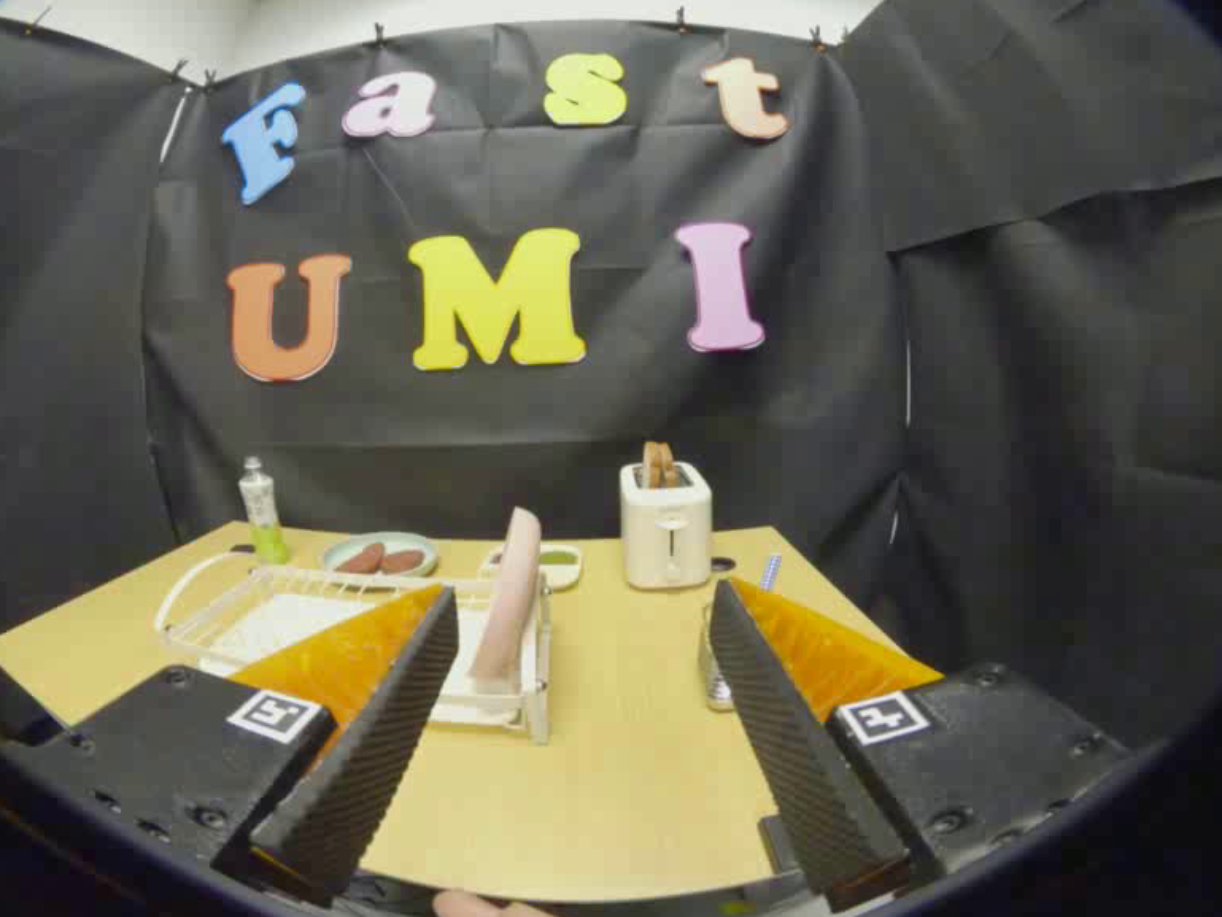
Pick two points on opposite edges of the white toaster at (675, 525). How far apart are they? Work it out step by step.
Real size ≈ 12.1 cm
Edge pixels: (621, 527), (710, 524)
Size in pixels = √((710 − 621)² + (527 − 524)²) = 89 px
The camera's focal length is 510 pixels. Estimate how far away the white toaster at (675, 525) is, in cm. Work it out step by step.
Depth = focal length × real size / size in pixels = 510 × 12.1 / 89 = 69.3 cm
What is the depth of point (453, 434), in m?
0.983
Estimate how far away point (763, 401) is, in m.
1.003
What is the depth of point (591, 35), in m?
0.962
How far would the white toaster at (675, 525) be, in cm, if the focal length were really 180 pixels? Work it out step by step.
Depth = focal length × real size / size in pixels = 180 × 12.1 / 89 = 24.5 cm
